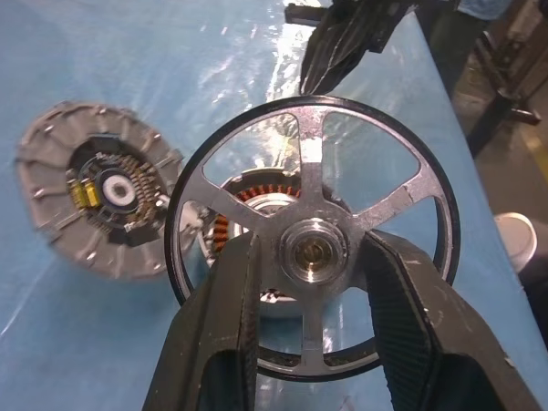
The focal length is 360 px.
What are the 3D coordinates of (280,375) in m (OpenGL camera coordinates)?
(0.002, -0.049, -0.100)

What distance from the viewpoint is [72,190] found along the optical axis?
0.512ft

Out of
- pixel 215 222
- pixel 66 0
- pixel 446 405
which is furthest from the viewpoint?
pixel 66 0

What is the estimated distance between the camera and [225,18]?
1.486 feet

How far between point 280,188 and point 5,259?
0.568 feet

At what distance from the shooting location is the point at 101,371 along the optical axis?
0.180 metres

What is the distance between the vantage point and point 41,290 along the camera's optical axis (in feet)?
0.667

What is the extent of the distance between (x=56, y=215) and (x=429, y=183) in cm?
14.3

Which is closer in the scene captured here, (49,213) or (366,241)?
(366,241)

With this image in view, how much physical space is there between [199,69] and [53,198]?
0.856ft

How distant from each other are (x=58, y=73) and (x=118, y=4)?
169 mm

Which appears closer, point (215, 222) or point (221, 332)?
point (221, 332)

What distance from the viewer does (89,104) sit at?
6.80 inches

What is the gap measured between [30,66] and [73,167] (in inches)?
10.29

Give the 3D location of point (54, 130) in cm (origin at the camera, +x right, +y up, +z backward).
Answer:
(-9.9, 3.4, -15.8)

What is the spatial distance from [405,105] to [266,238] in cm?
33.2

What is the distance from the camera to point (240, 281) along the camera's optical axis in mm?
71

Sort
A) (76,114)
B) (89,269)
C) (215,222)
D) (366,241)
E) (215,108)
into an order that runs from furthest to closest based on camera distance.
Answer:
(215,108)
(215,222)
(76,114)
(89,269)
(366,241)

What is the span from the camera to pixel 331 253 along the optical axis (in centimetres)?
9.4

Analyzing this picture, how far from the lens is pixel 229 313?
6.4 centimetres

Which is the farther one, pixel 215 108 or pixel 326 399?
pixel 215 108

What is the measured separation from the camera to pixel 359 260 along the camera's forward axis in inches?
3.74

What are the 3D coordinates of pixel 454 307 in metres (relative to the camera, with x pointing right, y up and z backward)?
(0.033, -0.018, -0.064)
